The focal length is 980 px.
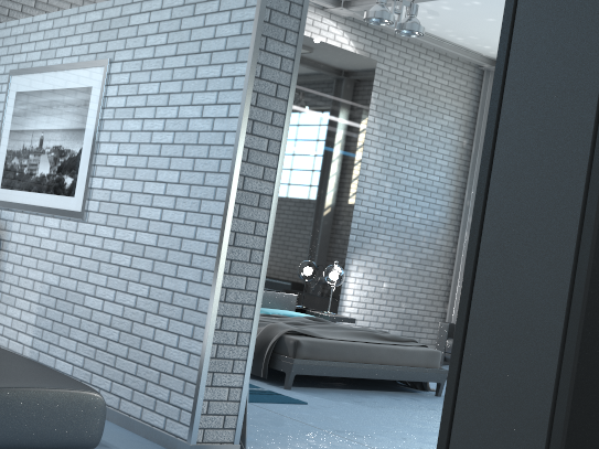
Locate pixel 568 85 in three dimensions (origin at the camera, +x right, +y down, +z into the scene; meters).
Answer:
(0.13, -0.07, 0.48)

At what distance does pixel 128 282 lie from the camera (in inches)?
218

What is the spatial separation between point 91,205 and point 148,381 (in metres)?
1.30

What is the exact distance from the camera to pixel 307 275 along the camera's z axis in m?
11.1

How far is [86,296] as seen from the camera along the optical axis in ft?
19.3

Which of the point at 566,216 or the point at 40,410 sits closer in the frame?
the point at 566,216

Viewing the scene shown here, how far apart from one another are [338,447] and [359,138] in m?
6.10

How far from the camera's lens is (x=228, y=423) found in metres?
5.02

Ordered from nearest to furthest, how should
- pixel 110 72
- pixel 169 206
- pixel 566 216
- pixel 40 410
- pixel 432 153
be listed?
pixel 566 216
pixel 40 410
pixel 169 206
pixel 110 72
pixel 432 153

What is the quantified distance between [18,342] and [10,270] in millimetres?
542

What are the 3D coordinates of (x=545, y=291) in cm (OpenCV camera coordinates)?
(12, 3, 47)

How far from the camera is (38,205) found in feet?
21.3

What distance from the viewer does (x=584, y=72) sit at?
0.47m

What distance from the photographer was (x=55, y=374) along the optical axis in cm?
463

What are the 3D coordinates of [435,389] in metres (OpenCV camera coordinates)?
(1.31, 1.60, 9.51)

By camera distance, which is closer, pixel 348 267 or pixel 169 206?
pixel 169 206

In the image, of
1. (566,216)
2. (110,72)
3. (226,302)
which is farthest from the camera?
(110,72)

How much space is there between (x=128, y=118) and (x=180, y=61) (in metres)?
0.57

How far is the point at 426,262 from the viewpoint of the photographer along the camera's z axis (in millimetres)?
12582

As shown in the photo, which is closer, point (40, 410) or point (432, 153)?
point (40, 410)

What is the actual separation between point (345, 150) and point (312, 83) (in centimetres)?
91

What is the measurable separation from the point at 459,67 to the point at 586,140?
12.5 metres

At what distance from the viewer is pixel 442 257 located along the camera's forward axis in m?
12.8
